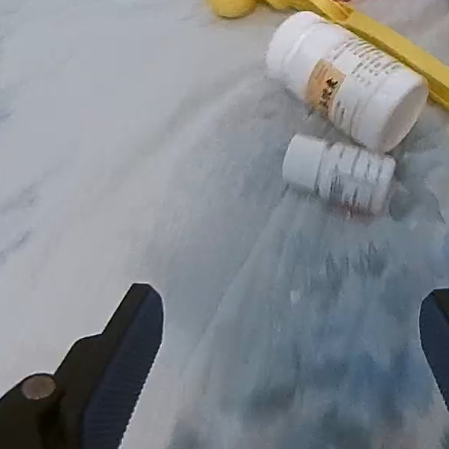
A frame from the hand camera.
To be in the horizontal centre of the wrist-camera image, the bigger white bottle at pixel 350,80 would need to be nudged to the left.
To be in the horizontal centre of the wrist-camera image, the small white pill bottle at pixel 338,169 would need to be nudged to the left.
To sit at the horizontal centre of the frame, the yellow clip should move left.
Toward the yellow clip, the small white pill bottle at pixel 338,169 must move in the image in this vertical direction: up.
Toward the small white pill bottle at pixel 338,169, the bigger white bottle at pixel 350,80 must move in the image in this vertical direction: down.
